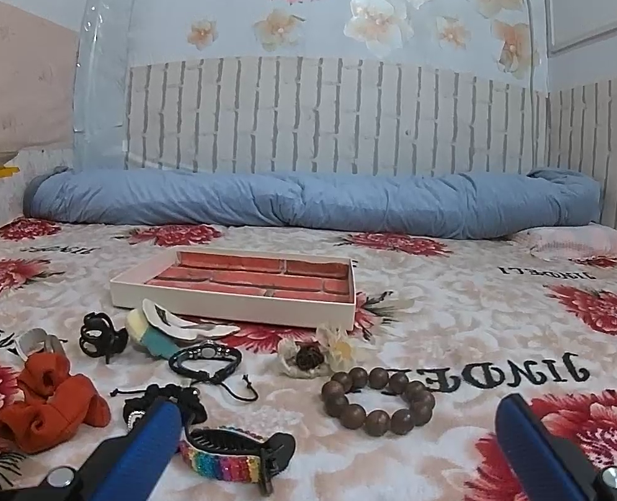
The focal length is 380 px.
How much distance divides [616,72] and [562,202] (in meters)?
0.567

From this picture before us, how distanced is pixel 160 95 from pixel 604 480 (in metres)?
1.696

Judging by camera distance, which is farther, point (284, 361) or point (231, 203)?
point (231, 203)

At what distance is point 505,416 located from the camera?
0.317 feet

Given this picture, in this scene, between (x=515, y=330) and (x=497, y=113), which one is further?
(x=497, y=113)

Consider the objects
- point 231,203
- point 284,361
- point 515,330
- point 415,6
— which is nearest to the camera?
point 284,361

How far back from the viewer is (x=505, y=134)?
142.7 cm

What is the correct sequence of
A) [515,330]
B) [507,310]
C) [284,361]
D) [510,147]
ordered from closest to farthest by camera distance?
[284,361] < [515,330] < [507,310] < [510,147]

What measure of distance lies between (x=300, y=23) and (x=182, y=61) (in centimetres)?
50.3

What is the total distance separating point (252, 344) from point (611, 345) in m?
0.469

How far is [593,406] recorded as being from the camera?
259 mm

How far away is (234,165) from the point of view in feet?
4.911

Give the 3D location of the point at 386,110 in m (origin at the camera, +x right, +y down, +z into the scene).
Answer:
(0.299, -0.561, 1.432)

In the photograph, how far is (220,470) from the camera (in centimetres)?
19.3

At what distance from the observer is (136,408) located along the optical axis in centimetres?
25.4

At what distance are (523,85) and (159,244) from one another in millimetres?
1550

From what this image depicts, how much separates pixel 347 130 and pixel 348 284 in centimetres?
98.8

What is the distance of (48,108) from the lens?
1167 mm

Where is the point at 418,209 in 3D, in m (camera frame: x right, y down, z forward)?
(0.316, -0.120, 1.068)

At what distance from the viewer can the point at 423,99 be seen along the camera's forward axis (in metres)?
1.415

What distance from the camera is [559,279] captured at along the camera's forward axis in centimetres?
69.9

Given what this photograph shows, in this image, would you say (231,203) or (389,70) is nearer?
(231,203)

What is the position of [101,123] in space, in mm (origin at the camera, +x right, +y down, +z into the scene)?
(-908, -568, 1434)
